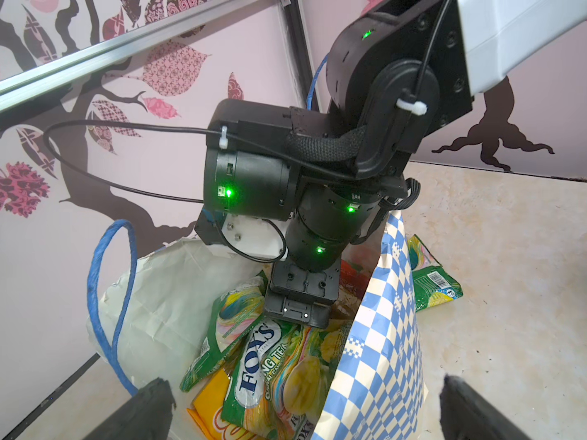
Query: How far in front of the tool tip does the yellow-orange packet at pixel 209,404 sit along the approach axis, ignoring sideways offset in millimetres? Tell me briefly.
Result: Something like 135mm.
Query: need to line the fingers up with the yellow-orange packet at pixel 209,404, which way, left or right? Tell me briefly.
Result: I'm going with left.
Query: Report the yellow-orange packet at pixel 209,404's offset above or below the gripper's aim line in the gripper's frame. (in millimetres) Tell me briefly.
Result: The yellow-orange packet at pixel 209,404 is 207mm down.
